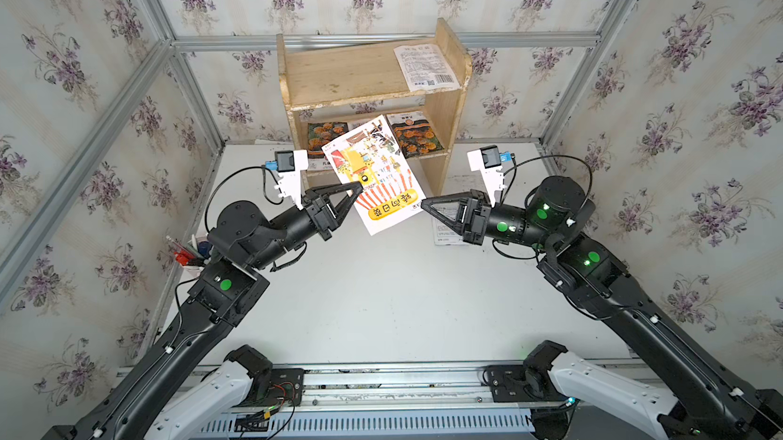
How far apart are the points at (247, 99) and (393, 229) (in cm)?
77.9
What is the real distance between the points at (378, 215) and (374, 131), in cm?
14.0
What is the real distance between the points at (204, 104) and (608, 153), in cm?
124.2
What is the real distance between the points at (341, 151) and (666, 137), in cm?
78.6
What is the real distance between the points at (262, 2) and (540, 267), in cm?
88.4
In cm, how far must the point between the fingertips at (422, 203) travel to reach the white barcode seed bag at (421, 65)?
36.4
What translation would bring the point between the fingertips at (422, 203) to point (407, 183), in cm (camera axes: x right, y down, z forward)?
-2.5, -3.4, -0.4
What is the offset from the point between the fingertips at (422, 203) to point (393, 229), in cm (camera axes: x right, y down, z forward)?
-4.9, 4.4, 0.9
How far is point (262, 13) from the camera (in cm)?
92.4
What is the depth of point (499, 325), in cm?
83.4
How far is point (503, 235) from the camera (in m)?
0.524
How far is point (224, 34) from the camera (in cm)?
96.2
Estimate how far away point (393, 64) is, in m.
0.790
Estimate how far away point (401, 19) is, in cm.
94.6
